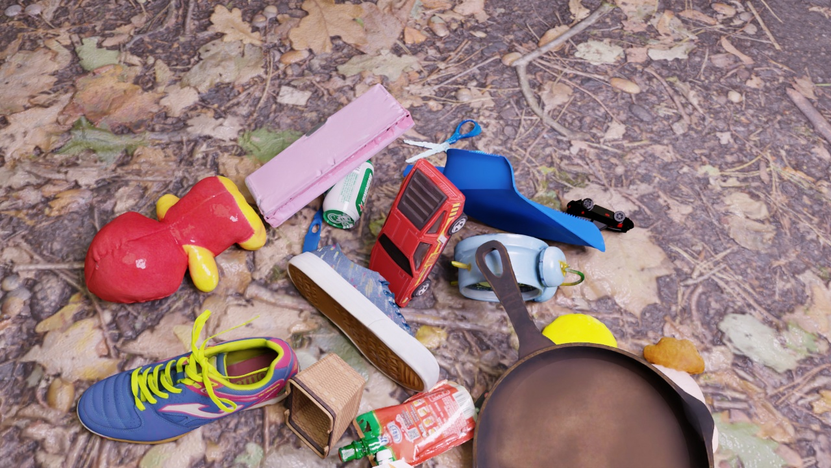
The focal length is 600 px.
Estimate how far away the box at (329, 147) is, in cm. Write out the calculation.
Edges: (257, 207), (399, 102)
Physical size across the view ≈ 23.4 cm
Apparent size = sqrt((399 - 257)^2 + (207 - 102)^2) = 177 px
Distance = focal length * physical size / apparent size = 600 * 23.4 / 177 = 79.3 cm
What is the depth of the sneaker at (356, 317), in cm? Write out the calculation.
Edges: (304, 252), (437, 382)
Physical size across the view ≈ 22.1 cm
Apparent size = sqrt((437 - 304)^2 + (382 - 252)^2) = 186 px
Distance = focal length * physical size / apparent size = 600 * 22.1 / 186 = 71.3 cm
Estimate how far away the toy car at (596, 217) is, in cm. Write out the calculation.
Edges: (567, 203), (631, 228)
Physical size across the view ≈ 9.3 cm
Apparent size = sqrt((631 - 567)^2 + (228 - 203)^2) = 69 px
Distance = focal length * physical size / apparent size = 600 * 9.3 / 69 = 80.9 cm
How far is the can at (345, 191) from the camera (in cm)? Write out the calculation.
Edges: (368, 160), (344, 229)
Physical size across the view ≈ 9.9 cm
Apparent size = sqrt((368 - 344)^2 + (229 - 160)^2) = 73 px
Distance = focal length * physical size / apparent size = 600 * 9.9 / 73 = 81.4 cm
